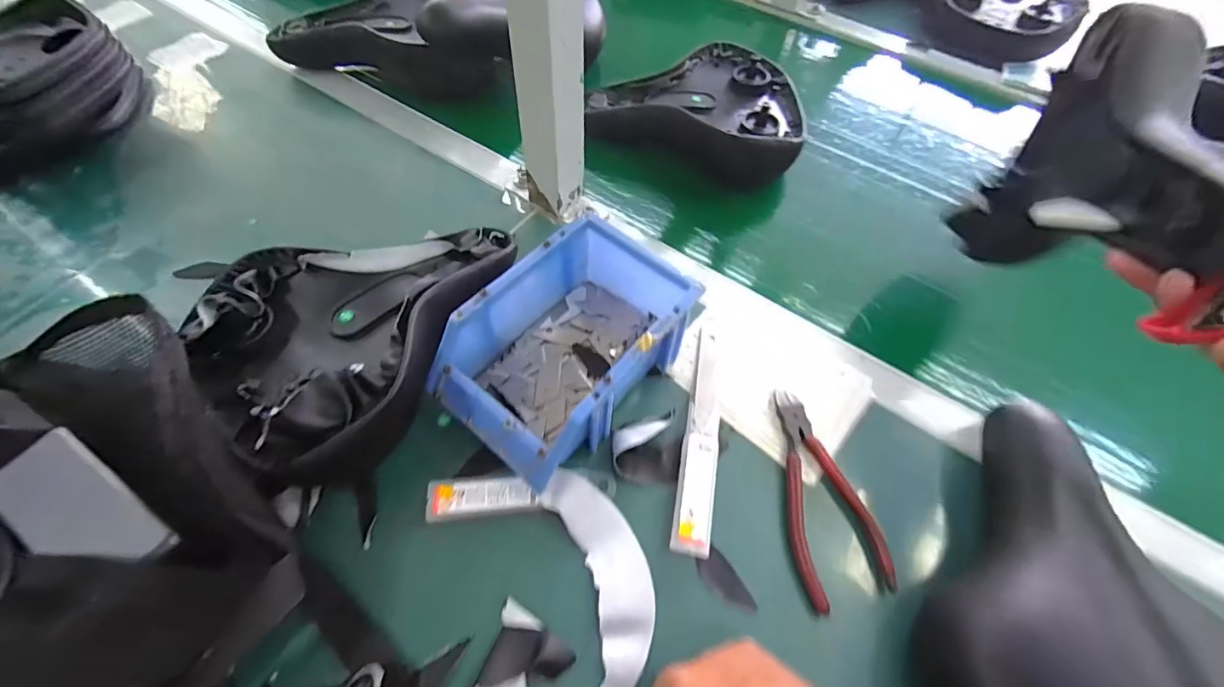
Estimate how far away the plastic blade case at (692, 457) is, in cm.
38.6
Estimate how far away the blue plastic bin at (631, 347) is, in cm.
38.2
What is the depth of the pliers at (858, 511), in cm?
36.5
